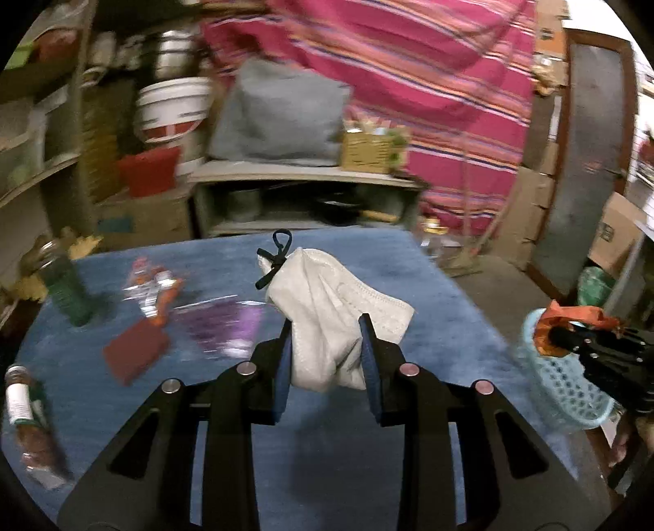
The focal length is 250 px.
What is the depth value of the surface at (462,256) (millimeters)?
1350 millimeters from the camera.

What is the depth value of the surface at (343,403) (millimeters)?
214 millimeters from the camera.

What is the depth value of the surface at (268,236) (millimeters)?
443 millimeters from the camera.

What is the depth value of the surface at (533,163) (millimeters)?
1191 millimeters from the camera.

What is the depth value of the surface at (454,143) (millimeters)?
1163 millimeters from the camera.

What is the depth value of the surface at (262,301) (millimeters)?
322 millimeters from the camera.

